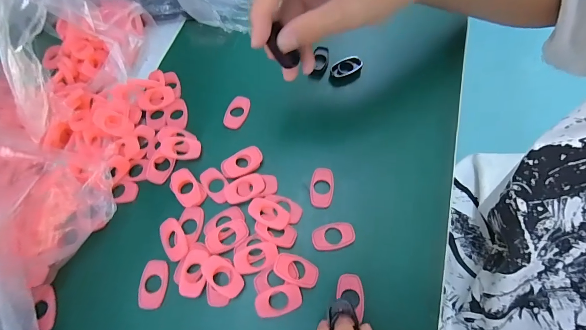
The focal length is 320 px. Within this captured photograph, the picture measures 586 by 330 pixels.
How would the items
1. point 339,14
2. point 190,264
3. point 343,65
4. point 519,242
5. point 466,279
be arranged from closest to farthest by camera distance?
point 339,14
point 190,264
point 519,242
point 343,65
point 466,279

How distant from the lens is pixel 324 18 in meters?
0.200

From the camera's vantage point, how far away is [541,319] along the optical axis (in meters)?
0.273

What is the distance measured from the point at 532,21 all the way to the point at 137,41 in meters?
0.392

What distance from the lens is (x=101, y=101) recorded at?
0.954 feet

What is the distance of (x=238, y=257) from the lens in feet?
0.754

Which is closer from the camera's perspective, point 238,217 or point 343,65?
point 238,217

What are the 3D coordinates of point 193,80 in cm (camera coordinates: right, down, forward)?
(-10.7, -9.1, 34.0)

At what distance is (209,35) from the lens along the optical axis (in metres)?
0.330

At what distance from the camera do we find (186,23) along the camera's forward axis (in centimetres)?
34.3

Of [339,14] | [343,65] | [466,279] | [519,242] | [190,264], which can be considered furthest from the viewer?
[466,279]

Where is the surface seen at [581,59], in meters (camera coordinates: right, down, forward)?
(0.277, -0.101, 0.304)

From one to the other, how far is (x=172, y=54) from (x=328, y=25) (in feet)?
0.661

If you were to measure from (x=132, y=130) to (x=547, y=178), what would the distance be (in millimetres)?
339

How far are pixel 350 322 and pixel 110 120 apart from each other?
247mm

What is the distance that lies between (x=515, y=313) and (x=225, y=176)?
0.945 feet

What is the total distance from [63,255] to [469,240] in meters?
0.392

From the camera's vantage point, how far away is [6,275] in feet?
0.716

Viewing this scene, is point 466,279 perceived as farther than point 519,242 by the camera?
Yes

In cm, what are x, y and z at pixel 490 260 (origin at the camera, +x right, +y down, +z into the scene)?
(19.7, 9.5, 31.4)

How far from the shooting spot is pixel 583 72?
314 mm

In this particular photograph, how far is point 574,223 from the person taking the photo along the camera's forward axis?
0.243m

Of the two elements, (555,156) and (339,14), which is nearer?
(339,14)
